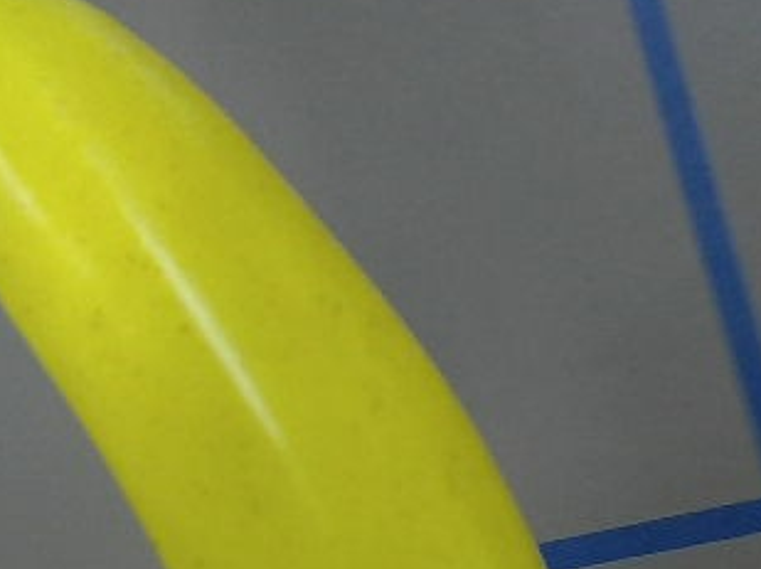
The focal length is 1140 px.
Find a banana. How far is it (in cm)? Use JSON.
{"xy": [311, 484], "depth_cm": 11.7}
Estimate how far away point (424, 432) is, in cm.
12.2
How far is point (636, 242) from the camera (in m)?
0.357
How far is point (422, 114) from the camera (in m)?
0.386
